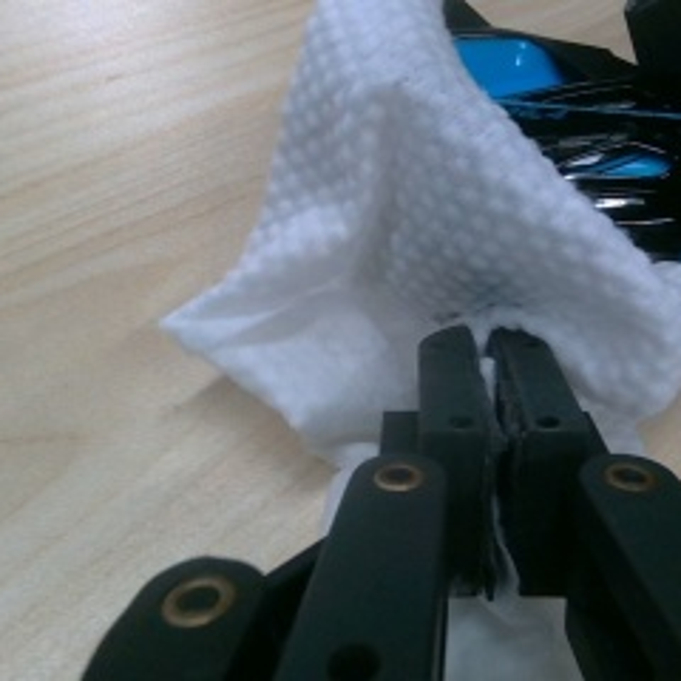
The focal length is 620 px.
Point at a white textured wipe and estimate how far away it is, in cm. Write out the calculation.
Position in the image: (427, 234)
Edge pixels: (304, 439), (538, 153)
Size in the image = √((538 − 304)² + (439 − 153)²) = 370 px
Real size ≈ 5.0 cm
Depth = focal length × real size ÷ size in the image = 620 × 5.0 ÷ 370 = 8.4 cm
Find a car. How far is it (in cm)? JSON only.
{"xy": [642, 134], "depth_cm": 11.2}
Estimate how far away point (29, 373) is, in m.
0.103
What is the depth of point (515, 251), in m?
0.077
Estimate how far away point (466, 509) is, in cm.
6.6
